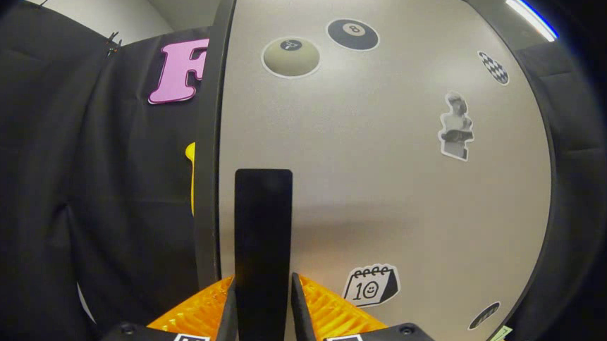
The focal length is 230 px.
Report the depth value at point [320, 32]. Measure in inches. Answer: 6
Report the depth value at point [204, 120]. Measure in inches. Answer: 6
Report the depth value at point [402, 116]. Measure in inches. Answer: 6
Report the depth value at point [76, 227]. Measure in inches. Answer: 17
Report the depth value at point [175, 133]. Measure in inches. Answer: 23
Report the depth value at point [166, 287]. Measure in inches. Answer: 19
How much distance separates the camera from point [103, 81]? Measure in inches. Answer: 24
